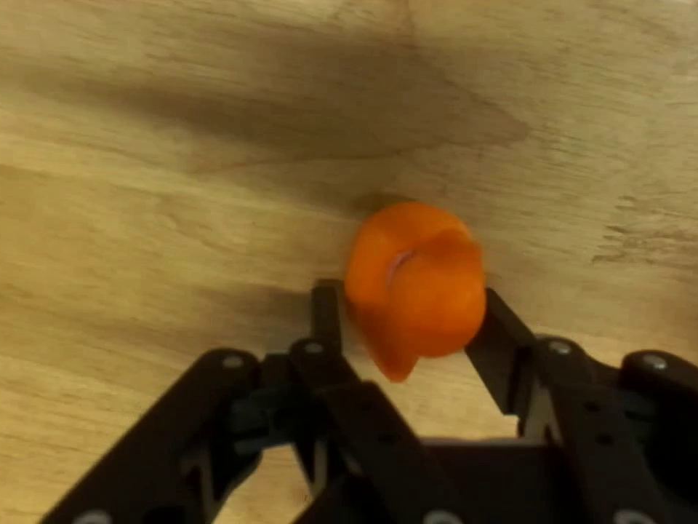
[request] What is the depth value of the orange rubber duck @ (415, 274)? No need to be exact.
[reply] 14 centimeters.
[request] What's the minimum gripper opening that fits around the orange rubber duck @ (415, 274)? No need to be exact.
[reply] 4 centimeters.
